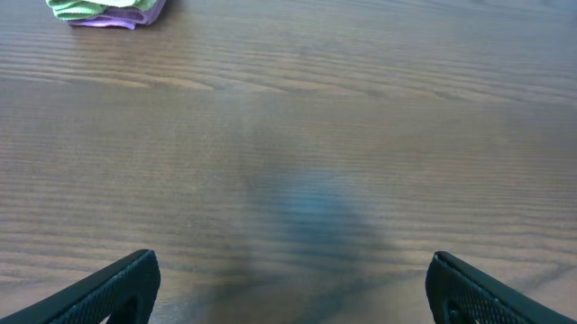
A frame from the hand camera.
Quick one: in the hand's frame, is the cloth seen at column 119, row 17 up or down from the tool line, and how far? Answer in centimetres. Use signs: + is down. -7.5
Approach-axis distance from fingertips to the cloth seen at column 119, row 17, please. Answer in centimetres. 28.9
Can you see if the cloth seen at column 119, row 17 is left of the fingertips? yep
